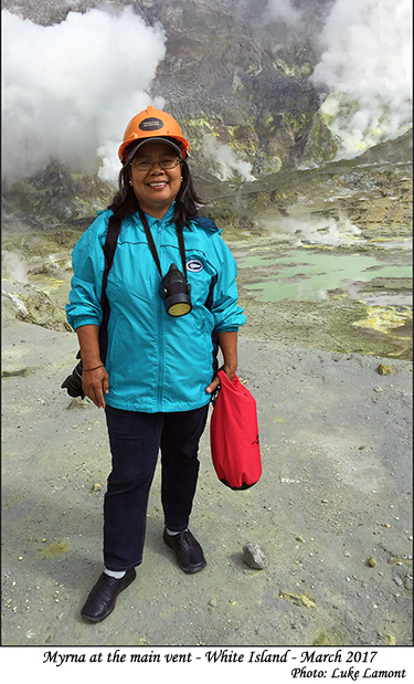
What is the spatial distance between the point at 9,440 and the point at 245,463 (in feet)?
4.97

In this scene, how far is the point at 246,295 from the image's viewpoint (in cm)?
475

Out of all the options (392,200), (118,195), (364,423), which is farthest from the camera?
(392,200)

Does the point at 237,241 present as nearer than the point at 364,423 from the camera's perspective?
No

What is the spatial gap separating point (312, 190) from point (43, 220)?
3.42 metres

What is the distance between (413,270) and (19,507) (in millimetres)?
4753

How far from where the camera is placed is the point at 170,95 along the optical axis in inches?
152

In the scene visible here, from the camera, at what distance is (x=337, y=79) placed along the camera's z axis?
503cm

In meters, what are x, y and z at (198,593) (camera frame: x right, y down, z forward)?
(-0.03, 0.77, 1.43)

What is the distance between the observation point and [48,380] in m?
3.07

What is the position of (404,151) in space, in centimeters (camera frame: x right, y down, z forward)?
(231, -222, 545)

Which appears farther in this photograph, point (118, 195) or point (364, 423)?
point (364, 423)

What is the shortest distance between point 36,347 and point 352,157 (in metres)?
4.20

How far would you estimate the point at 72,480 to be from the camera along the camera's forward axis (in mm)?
2035

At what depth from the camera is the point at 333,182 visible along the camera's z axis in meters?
5.83

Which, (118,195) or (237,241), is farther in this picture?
(237,241)

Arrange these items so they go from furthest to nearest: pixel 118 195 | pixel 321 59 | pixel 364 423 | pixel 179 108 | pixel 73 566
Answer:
pixel 321 59 → pixel 179 108 → pixel 364 423 → pixel 73 566 → pixel 118 195

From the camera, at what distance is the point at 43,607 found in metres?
1.36

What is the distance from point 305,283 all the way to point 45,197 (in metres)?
2.72

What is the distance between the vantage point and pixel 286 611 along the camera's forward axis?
1.37m

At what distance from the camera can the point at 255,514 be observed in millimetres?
1823

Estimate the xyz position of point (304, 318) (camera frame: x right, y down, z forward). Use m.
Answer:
(0.90, -0.22, 4.34)

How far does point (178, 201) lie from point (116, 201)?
0.52ft
